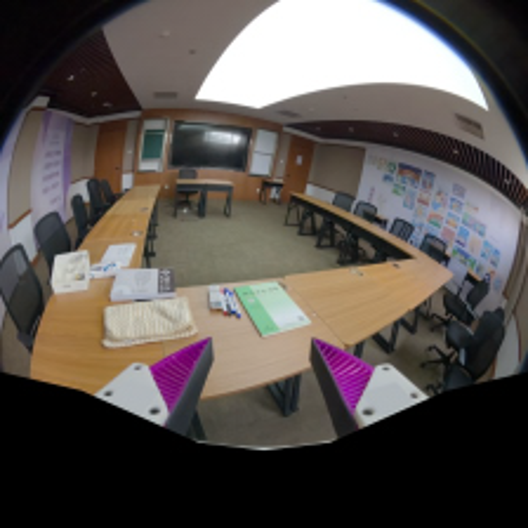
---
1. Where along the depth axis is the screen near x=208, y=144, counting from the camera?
approximately 16 ft
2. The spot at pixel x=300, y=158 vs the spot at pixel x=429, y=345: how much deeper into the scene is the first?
approximately 16 ft
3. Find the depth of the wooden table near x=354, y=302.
approximately 3 ft
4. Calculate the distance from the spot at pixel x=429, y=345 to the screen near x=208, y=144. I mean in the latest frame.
approximately 21 ft
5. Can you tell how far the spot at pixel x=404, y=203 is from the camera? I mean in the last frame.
approximately 14 ft
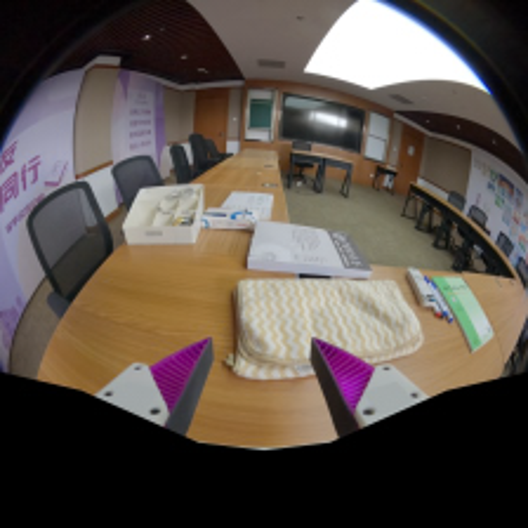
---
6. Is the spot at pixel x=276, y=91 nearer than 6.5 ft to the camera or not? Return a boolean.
false
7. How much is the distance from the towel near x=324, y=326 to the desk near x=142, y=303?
approximately 1 ft
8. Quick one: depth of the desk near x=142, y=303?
approximately 1 ft
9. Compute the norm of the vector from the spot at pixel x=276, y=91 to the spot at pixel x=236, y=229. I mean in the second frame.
approximately 18 ft
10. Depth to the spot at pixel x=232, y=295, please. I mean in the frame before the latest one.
approximately 3 ft
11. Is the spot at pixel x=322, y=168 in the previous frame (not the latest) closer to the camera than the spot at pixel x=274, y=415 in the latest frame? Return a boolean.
false
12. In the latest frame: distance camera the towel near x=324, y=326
approximately 1 ft
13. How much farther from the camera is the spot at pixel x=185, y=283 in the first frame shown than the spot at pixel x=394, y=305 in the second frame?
6 ft
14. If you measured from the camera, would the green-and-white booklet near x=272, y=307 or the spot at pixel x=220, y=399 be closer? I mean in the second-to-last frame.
the green-and-white booklet near x=272, y=307
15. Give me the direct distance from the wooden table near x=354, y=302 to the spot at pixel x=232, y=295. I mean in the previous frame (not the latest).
approximately 2 ft
